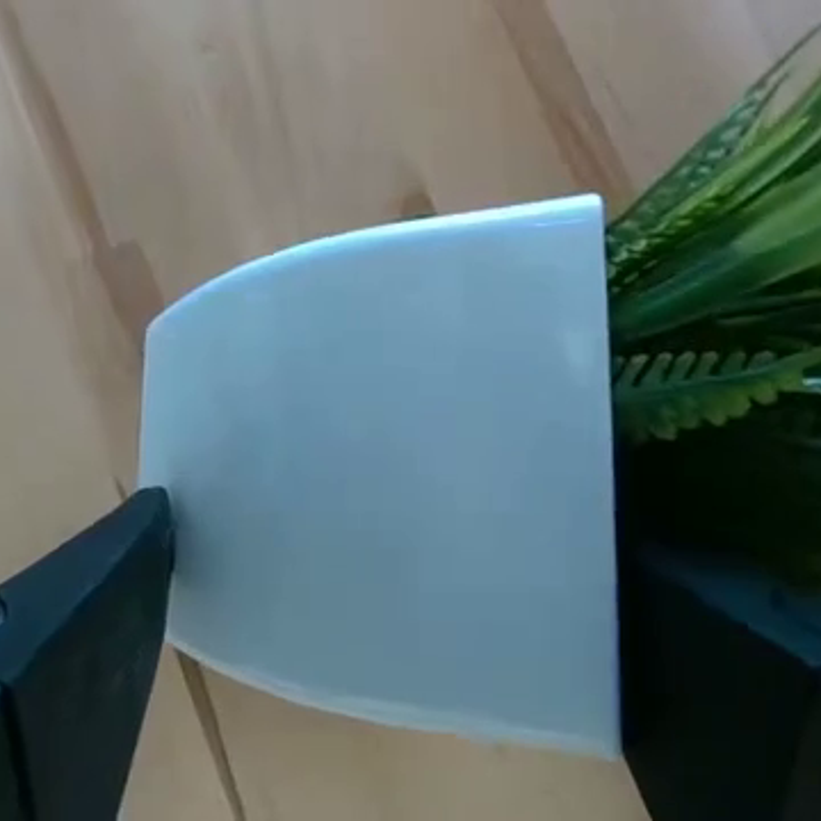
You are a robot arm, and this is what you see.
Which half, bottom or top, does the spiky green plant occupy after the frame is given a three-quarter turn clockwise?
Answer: top
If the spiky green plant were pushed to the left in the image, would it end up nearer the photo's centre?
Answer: yes
